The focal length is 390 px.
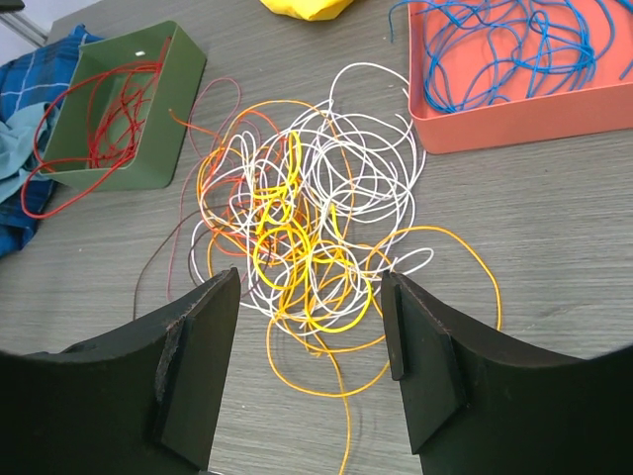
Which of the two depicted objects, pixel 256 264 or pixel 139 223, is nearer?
pixel 256 264

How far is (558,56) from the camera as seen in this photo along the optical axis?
0.33 meters

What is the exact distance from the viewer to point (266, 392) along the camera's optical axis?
0.34 m

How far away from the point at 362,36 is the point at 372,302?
11.53 inches

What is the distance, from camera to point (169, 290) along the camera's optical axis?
0.42m

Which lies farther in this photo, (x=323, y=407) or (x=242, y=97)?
(x=242, y=97)

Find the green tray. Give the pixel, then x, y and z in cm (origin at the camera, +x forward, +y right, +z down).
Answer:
[169,119], at (46.5, -17.9, -14.2)

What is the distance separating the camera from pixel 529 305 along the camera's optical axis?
281 mm

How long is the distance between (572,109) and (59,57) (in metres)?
0.66

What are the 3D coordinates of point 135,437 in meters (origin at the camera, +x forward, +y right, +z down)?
(0.069, -0.033, 0.036)

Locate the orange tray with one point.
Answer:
(514, 109)

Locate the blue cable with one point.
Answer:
[495,40]

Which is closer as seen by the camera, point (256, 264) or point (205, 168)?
point (256, 264)

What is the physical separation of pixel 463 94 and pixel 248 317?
0.945 feet

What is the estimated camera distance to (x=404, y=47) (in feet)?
1.30

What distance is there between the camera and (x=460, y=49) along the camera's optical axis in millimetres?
366

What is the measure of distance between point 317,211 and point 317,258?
0.05m

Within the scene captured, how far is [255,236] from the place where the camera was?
0.40 metres

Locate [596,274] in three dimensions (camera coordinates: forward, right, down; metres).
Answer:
(0.270, 0.196, 0.026)

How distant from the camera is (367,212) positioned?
35.3cm

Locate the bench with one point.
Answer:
[554, 228]
